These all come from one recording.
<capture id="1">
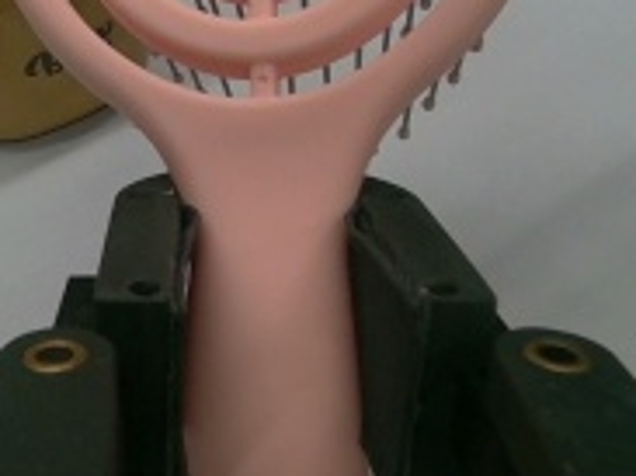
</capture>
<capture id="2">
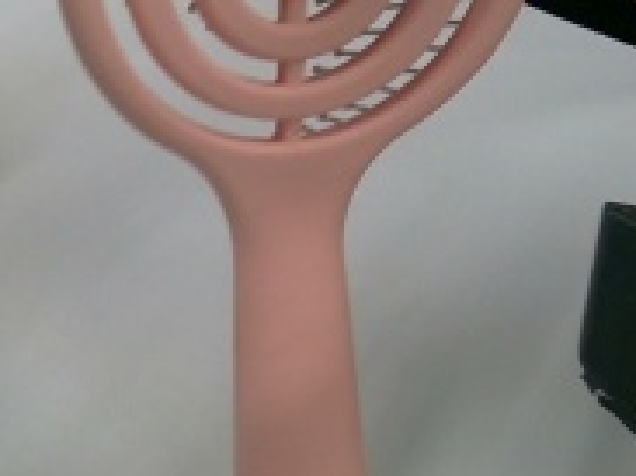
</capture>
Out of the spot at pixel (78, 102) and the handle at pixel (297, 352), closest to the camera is the handle at pixel (297, 352).
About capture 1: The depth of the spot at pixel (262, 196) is 82 mm.
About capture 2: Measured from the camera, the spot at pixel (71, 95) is 331 mm away.
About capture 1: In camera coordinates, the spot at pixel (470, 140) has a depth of 280 mm.
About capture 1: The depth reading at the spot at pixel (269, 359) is 81 mm.
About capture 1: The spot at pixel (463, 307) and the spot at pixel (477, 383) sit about 8 mm from each other.
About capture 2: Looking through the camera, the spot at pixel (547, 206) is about 341 mm away.
